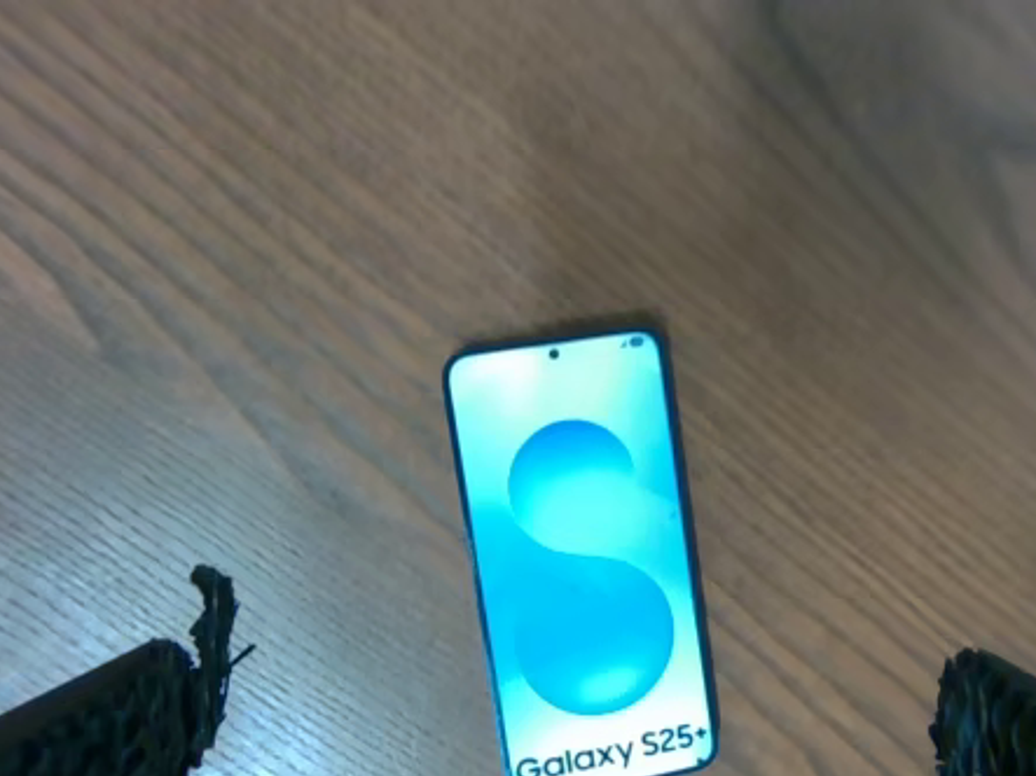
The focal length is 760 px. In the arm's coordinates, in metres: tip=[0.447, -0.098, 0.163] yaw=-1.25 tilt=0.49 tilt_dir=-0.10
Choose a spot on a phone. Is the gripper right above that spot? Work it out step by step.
Phone: pixel (557, 400)
Where the gripper would land: (470, 514)
Error right in the image ≈ 0.028 m
Error up in the image ≈ 0.038 m
Image right, in the arm's axes = (cos(yaw), sin(yaw)) = (cos(-1.25), sin(-1.25)) = (0.315, -0.949)
Image up, in the arm's axes = (-sin(yaw), cos(yaw)) = (0.949, 0.315)
Move = error right × image right + error up × image up = 0.028 × (0.315, -0.949) + 0.038 × (0.949, 0.315) = (0.045, -0.015) m
New position = tip + move = (0.447, -0.098) + (0.045, -0.015) = (0.492, -0.113) m
Distance to move = √(0.045² + (-0.015)²) = 0.047 m
Lined up (within 0.02 m)? 0.047 ≥ 0.02, so no
